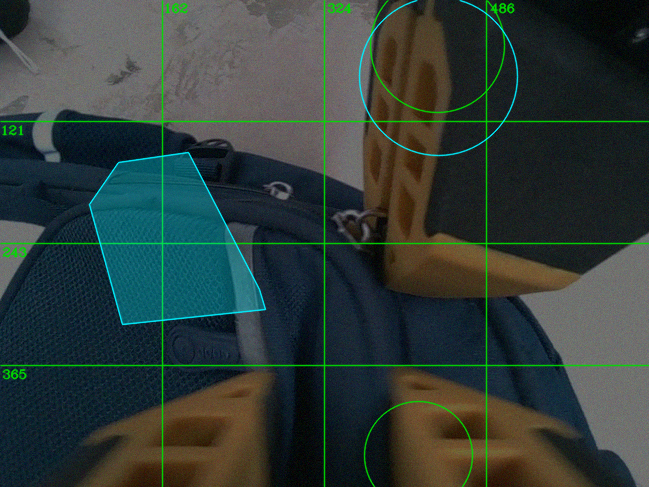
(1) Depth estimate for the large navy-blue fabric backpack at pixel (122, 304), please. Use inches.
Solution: 4.2 inches from the camera.
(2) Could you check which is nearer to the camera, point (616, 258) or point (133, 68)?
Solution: It's point (616, 258).
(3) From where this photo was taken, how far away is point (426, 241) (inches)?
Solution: Depth: 2.8 inches.
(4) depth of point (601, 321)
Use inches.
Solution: 8.7 inches or so.
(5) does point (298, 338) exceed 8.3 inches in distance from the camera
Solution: no
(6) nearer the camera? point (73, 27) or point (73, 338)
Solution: Point (73, 338), by the look of it.
